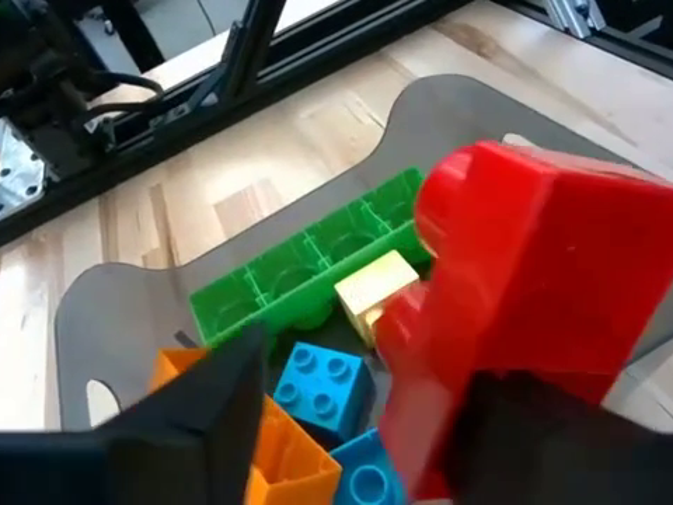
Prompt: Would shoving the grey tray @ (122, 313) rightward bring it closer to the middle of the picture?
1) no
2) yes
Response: 2

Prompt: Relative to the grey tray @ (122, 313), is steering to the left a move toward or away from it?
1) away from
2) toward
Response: 2

